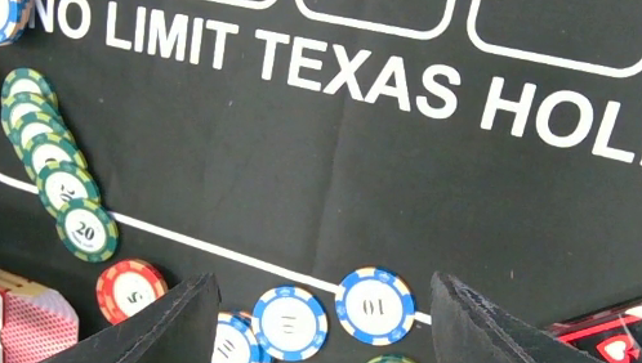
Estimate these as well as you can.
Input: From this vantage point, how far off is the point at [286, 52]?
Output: Approximately 26.5 centimeters.
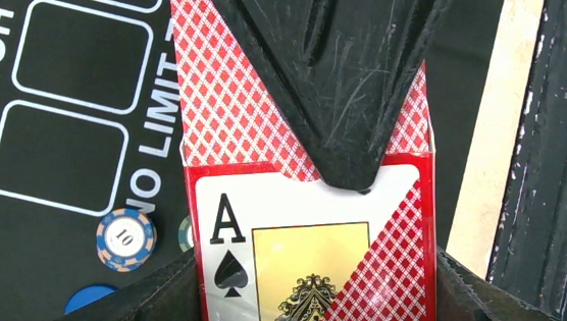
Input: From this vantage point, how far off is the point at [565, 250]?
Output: Approximately 30.8 centimeters.
